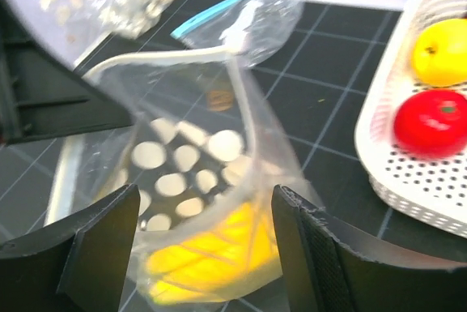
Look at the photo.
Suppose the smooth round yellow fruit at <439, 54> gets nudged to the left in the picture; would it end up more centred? yes
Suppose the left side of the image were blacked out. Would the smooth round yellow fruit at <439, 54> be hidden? no
